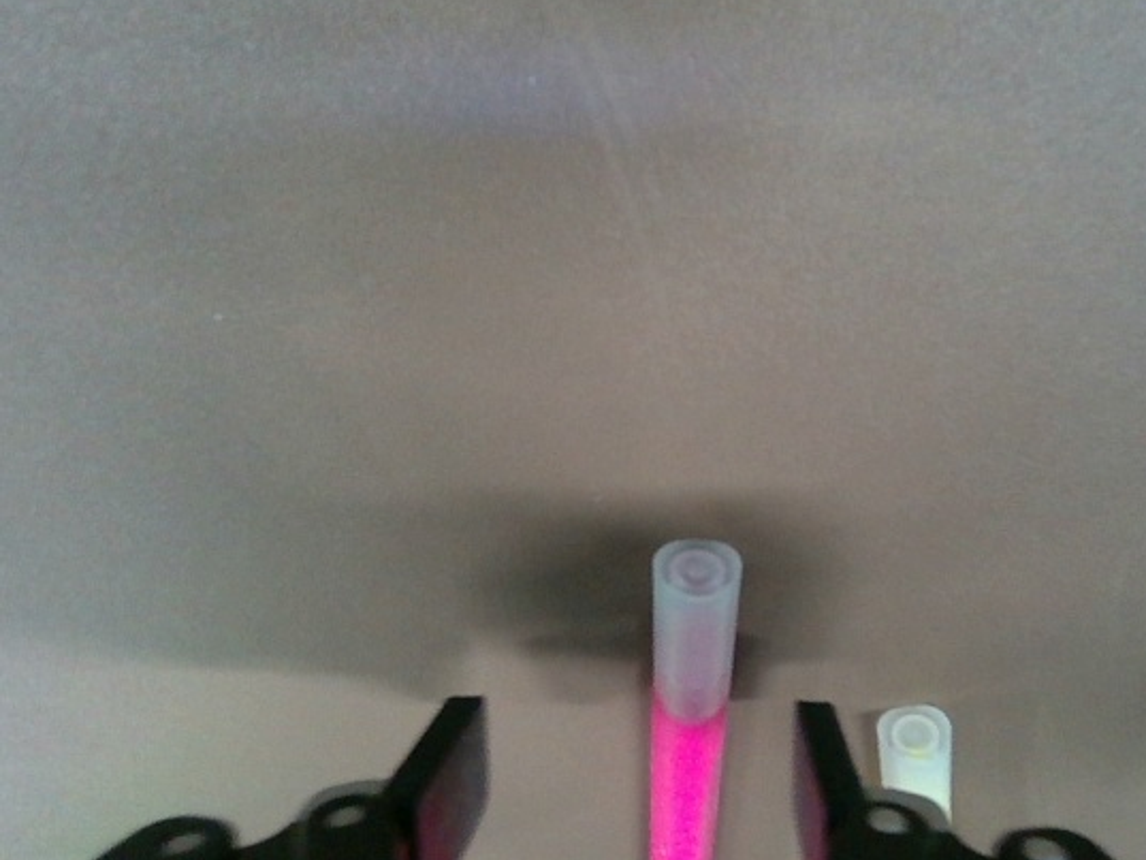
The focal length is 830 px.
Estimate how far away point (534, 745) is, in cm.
18.8
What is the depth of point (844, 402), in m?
0.132
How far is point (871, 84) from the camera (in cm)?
10.2
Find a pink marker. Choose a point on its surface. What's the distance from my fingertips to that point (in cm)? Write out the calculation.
Where the fingertips would meet: at (636, 774), depth ≈ 16.4 cm
Pink marker: at (694, 570), depth ≈ 14.6 cm
Ahead = object depth − fingertip depth = 14.6 − 16.4 = -1.8 cm
Right of the fingertips ≈ 1.1 cm
Down from the fingertips ≈ -4.3 cm
Distance = √(ahead² + right² + down²) = √((-1.8)² + 1.1² + (-4.3)²) = 4.8 cm
